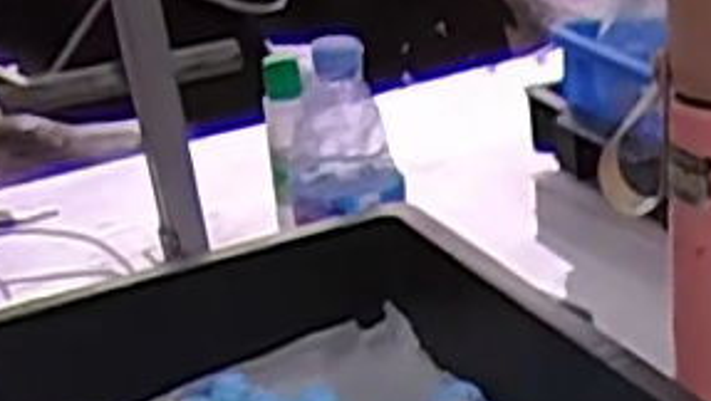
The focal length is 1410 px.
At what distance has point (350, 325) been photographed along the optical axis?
2.615ft

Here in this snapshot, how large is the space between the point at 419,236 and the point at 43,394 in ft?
0.686

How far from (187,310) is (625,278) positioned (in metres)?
0.420

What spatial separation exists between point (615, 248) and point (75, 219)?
394 mm

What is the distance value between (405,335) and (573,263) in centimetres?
29.8

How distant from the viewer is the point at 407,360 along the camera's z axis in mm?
797

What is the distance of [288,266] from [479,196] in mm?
338

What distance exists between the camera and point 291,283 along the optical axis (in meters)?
0.778

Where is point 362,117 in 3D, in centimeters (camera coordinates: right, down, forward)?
(0.5, -5.4, 93.1)

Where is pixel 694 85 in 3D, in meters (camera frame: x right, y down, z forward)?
(0.153, -0.053, 0.633)

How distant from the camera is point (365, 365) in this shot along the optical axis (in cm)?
80.3

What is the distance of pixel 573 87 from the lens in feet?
3.387

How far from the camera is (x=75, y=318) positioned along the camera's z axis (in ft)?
2.402

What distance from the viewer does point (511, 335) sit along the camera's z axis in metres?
0.712

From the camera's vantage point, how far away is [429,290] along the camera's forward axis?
0.754 meters

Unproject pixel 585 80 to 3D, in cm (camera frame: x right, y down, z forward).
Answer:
(16.9, -8.9, 103.4)

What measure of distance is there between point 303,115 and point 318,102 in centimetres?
4.4

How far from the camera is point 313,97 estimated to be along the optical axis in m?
0.977
